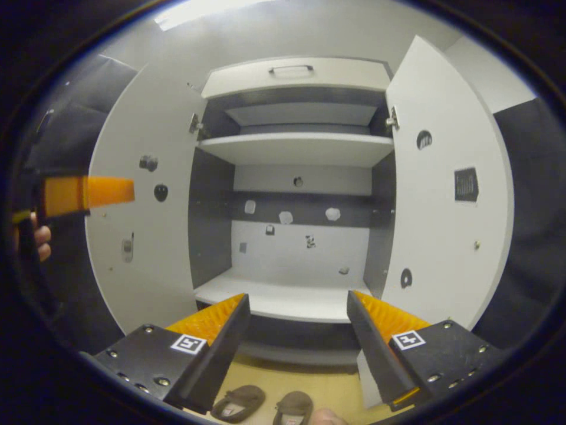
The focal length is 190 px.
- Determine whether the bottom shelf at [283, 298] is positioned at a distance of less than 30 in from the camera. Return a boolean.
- True
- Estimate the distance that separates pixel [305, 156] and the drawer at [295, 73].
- Around 10.4 in
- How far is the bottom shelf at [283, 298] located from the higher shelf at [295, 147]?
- Around 17.1 in
